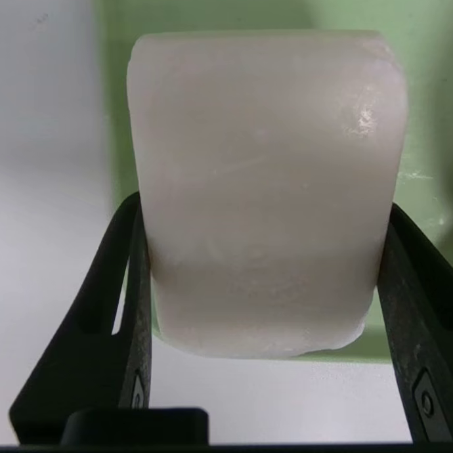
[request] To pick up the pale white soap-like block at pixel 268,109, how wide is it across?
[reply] 6.3 centimeters or so.
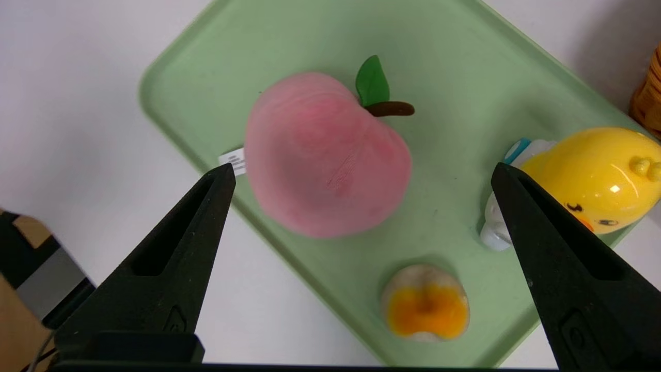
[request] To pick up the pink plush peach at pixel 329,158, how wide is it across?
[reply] 11.7 centimeters or so.
